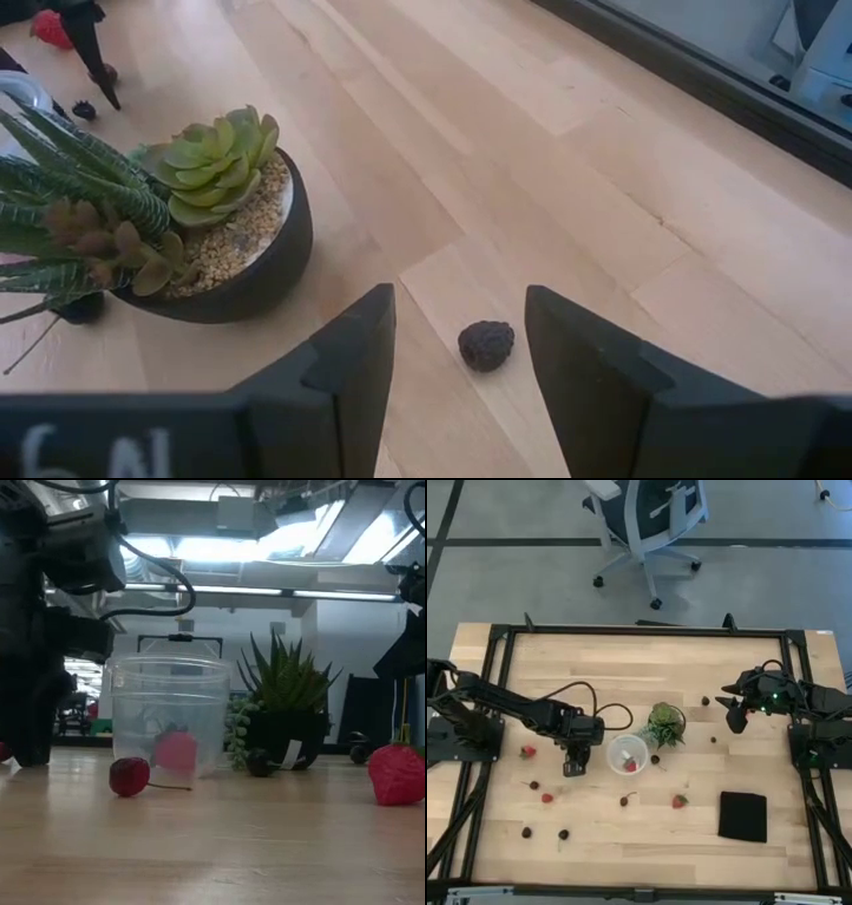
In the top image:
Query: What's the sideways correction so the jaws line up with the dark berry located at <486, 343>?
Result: right by 1.8 centimeters
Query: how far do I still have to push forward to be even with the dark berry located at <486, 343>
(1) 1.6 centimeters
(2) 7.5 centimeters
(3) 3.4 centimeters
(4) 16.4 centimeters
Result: 2
